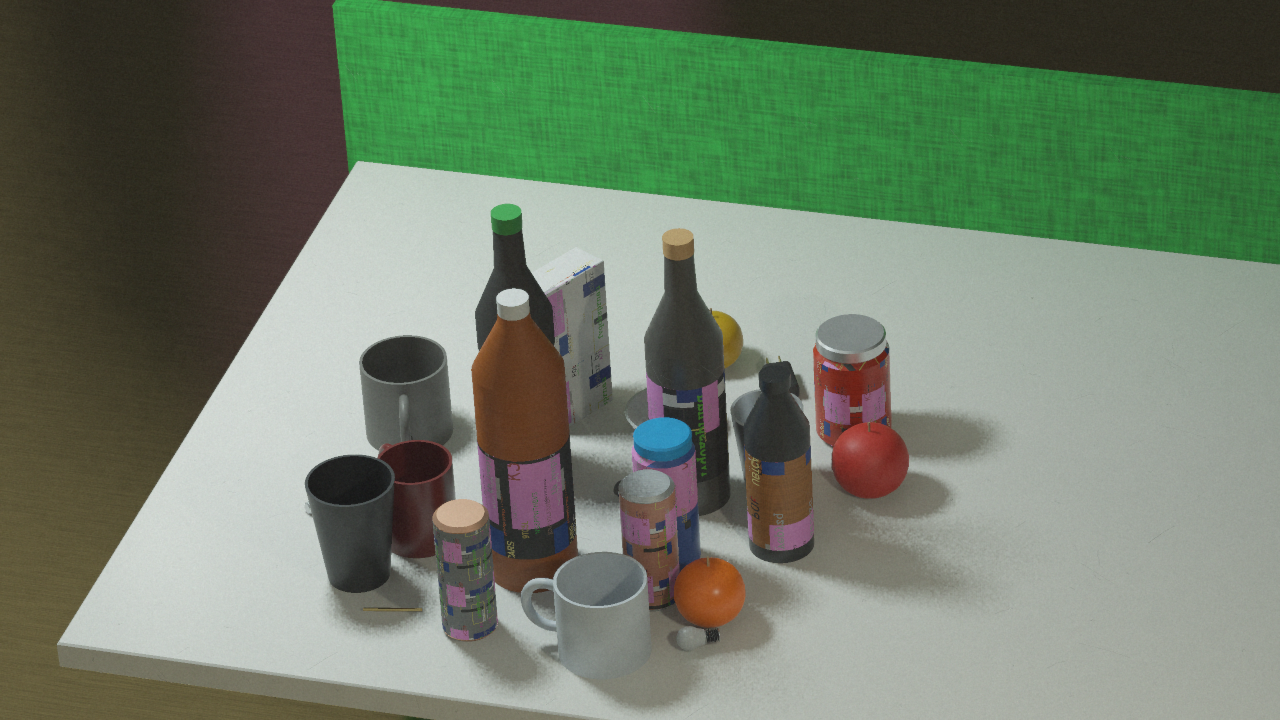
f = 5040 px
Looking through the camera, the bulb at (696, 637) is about 4.73 m away.
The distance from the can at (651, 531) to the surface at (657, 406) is 0.17 m.
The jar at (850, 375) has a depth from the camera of 4.94 m.
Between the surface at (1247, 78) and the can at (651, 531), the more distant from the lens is the surface at (1247, 78).
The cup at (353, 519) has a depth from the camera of 4.78 m.
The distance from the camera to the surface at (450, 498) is 4.87 m.
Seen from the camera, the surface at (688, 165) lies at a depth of 5.38 m.
